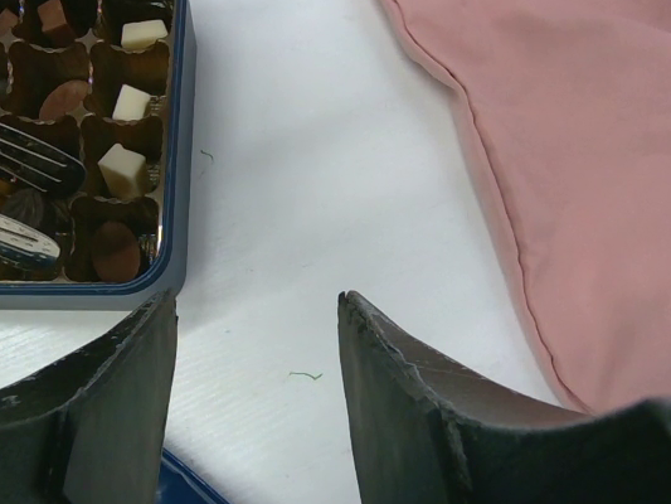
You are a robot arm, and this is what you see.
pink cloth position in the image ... 638,125
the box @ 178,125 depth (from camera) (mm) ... 255
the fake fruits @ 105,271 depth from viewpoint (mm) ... Not in frame.
